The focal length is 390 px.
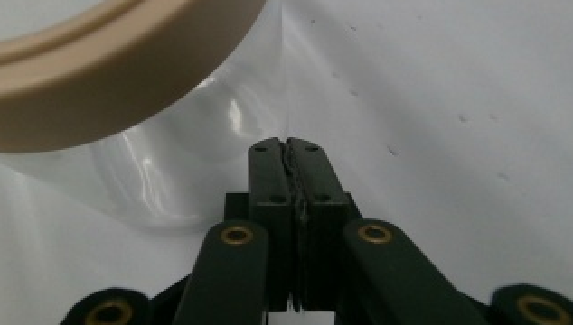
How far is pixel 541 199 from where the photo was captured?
13.0cm

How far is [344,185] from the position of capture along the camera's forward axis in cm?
13.4

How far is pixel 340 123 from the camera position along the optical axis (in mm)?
142

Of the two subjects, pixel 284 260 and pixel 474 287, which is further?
pixel 474 287

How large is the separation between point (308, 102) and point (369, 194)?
4.0 centimetres

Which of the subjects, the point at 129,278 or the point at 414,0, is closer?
the point at 129,278

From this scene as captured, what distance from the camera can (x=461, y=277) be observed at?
12.3cm

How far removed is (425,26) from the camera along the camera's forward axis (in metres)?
0.154

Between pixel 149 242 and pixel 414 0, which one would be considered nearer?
pixel 149 242

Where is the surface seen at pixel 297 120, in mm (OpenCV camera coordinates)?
(4, -15, 142)

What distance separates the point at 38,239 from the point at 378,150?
0.123 meters

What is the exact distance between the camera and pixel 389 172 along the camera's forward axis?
0.135 m

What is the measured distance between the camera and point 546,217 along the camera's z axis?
0.128 meters

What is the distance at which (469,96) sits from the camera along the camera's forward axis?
0.143 meters

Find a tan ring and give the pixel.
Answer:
(93, 62)

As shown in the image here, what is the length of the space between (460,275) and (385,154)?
43mm

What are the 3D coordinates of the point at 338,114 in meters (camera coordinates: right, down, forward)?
(0.018, -0.017, 0.143)

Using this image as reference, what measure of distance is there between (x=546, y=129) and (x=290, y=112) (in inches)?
3.34
